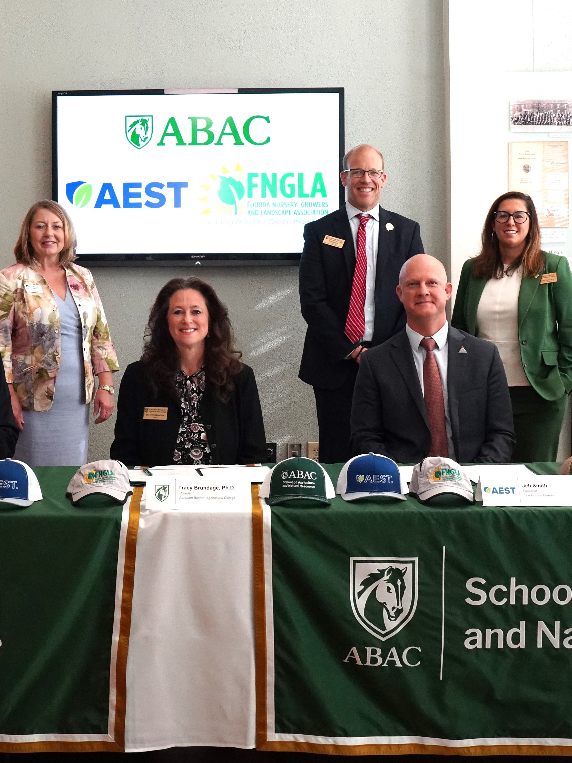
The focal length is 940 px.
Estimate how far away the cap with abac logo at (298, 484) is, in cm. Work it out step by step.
Opposite edges: (261, 489), (334, 488)
Actual size ≈ 15.0 cm
Size in the image = √((334 - 261)² + (489 - 488)²) = 73 px
Depth = focal length · actual size / size in the image = 940 · 15.0 / 73 = 193.2 cm
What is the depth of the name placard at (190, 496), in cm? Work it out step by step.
Opposite edges: (143, 493), (251, 493)
Actual size ≈ 22.3 cm
Size in the image = 251 - 143 = 108 px
Depth = focal length · actual size / size in the image = 940 · 22.3 / 108 = 194.1 cm
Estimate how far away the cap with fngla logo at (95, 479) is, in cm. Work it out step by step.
Opposite edges: (66, 489), (132, 489)
Actual size ≈ 13.9 cm
Size in the image = 132 - 66 = 66 px
Depth = focal length · actual size / size in the image = 940 · 13.9 / 66 = 198.0 cm
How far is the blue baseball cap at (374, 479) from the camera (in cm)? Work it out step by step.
Opposite edges: (336, 484), (401, 483)
Actual size ≈ 13.7 cm
Size in the image = √((401 - 336)² + (484 - 483)²) = 65 px
Depth = focal length · actual size / size in the image = 940 · 13.7 / 65 = 198.1 cm
